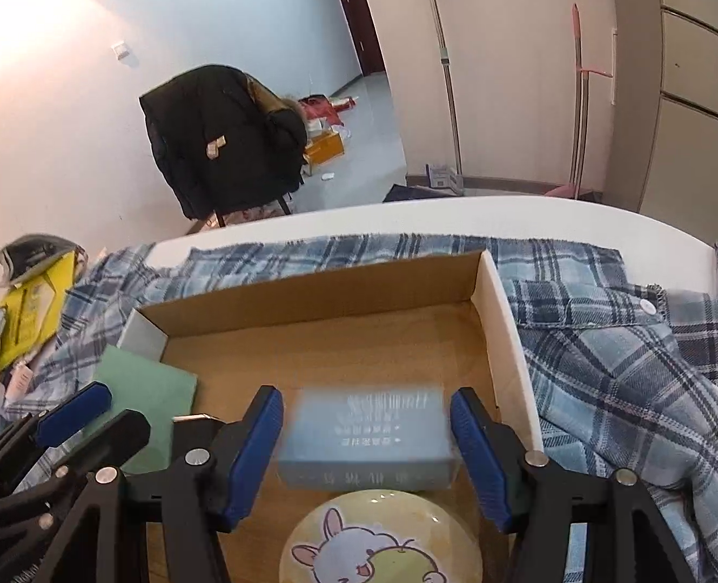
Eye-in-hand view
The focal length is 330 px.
Input: Does the round rabbit-picture dish at (380, 567) fall at a range of less than 17 centimetres from the camera? (yes/no)
Output: yes
Input: depth of pixel (381, 64) relative to pixel (384, 93), how much more
Round it.
Output: about 49 centimetres
Input: From where the camera stands, is pixel (331, 156) or pixel (405, 233) closer?
Output: pixel (405, 233)
Input: Check whether the distance from the camera to pixel (280, 244) is below 70 centimetres. (yes/no)
Output: yes
Input: Which of pixel (202, 476) or pixel (407, 498) is the shorter distance from the camera?
Output: pixel (202, 476)
Input: How far is the round rabbit-picture dish at (380, 567) to pixel (280, 244)? Round it.
Output: about 25 centimetres
Input: What's the distance between pixel (384, 93) and pixel (381, 64)? Round it.
Output: about 94 centimetres
